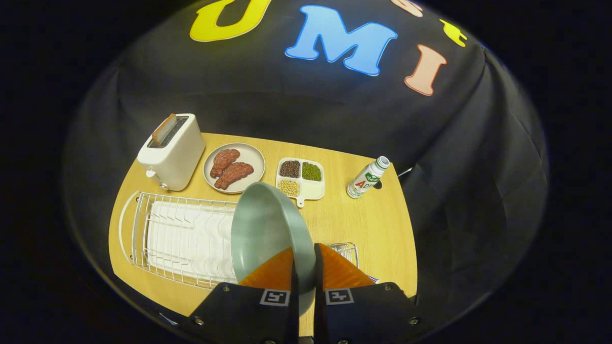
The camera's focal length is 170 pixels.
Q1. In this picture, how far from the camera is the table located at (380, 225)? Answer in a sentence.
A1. Relative to the camera, the table located at (380, 225) sits at a depth of 499 mm.

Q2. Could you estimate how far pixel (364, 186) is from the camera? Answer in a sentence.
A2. Pixel (364, 186) lies at roughly 483 mm from the camera.

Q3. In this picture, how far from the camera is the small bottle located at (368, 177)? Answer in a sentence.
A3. The picture puts the small bottle located at (368, 177) at a depth of 457 mm.

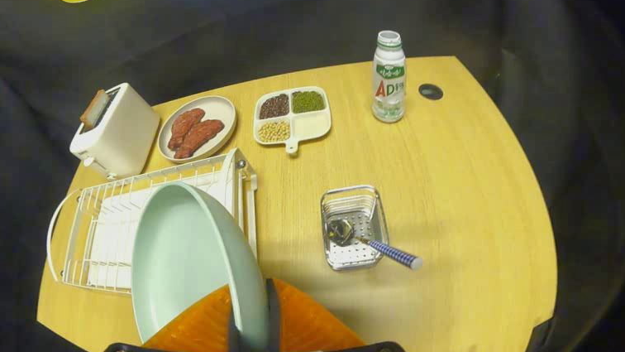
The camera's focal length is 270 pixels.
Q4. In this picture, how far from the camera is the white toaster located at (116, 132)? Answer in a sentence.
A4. Relative to the camera, the white toaster located at (116, 132) sits at a depth of 463 mm.

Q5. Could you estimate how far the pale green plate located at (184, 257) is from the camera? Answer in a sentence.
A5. The pale green plate located at (184, 257) lies at roughly 193 mm from the camera.

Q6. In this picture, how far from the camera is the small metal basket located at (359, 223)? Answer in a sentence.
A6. The picture puts the small metal basket located at (359, 223) at a depth of 377 mm.

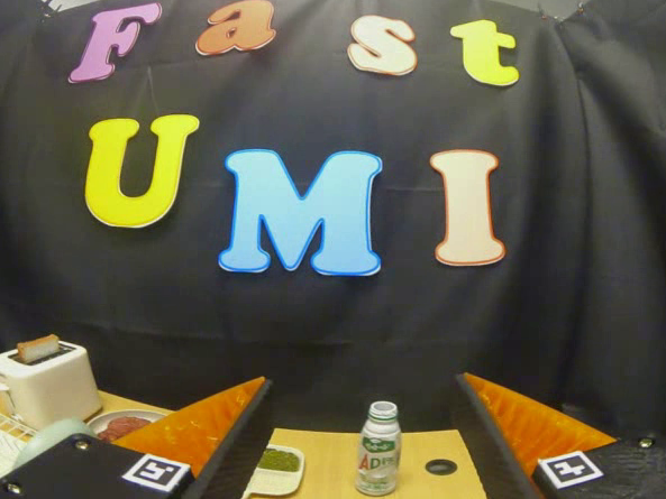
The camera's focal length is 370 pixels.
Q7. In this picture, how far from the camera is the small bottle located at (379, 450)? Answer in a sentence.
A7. Relative to the camera, the small bottle located at (379, 450) sits at a depth of 411 mm.

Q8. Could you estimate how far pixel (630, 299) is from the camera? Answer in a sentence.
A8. Pixel (630, 299) lies at roughly 589 mm from the camera.

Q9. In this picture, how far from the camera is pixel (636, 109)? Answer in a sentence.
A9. The picture puts pixel (636, 109) at a depth of 570 mm.

